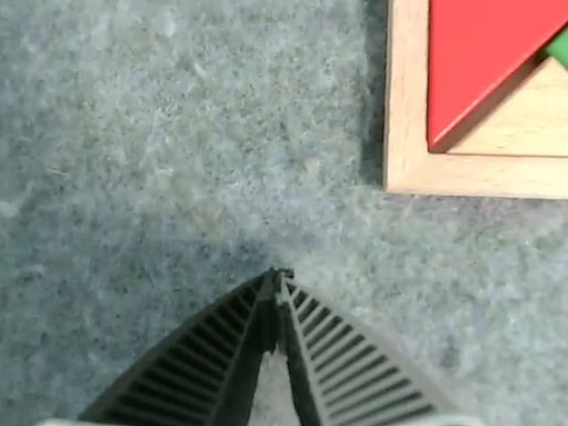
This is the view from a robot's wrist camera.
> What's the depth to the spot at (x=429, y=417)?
~0.076 metres
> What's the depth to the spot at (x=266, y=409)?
~0.133 metres
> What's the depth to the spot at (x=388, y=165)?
~0.126 metres
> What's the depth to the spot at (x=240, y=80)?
~0.139 metres
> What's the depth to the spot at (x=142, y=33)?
~0.142 metres
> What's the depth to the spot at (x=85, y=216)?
~0.140 metres
